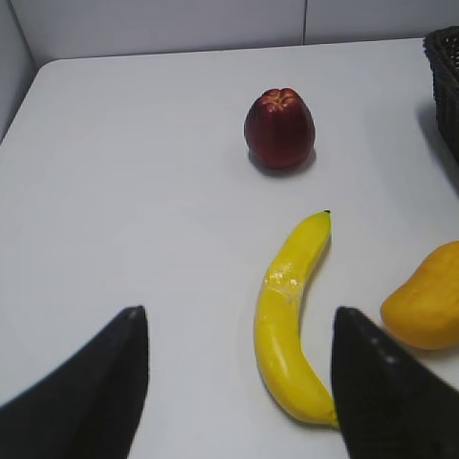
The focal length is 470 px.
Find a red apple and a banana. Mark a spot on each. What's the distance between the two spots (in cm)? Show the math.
Red apple: at (278, 129), depth ≈ 45.4 cm
Banana: at (291, 316), depth ≈ 34.9 cm
Difference across the image ≈ 15.8 cm
Depth difference = 45.4 - 34.9 = 10.5 cm
Straight-line distance = sqrt(difference across the image^2 + depth difference^2) = sqrt(15.8^2 + 10.5^2) = 19.0 cm
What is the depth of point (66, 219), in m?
0.456
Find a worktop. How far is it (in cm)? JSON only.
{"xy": [115, 191], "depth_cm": 48.1}
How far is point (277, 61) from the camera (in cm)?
65.0
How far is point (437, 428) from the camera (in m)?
0.069
